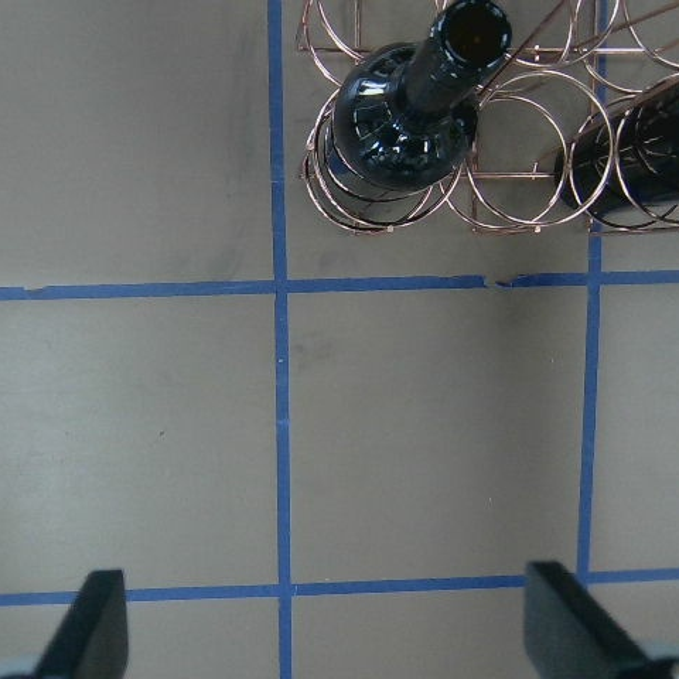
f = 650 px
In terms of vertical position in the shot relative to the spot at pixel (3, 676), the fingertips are further up.
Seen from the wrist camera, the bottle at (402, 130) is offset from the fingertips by 47 millimetres to the right.
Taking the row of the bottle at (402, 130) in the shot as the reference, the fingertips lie below it.
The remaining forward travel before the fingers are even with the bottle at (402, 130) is 152 millimetres.
